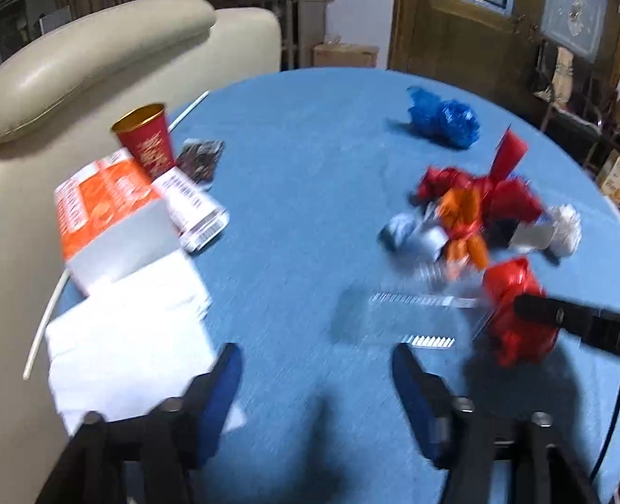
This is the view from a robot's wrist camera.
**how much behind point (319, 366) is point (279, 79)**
Around 35.9 centimetres deeper.

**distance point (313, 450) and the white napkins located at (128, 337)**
Around 13.7 centimetres.

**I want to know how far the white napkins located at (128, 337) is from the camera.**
Somewhere near 15.5 centimetres.

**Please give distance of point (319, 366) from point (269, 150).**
About 26.2 centimetres, straight-line.

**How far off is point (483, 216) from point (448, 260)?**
Somewhere around 6.5 centimetres.

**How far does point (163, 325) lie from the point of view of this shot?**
Roughly 16.5 centimetres from the viewpoint.

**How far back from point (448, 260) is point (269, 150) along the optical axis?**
The gap is 13.8 centimetres.

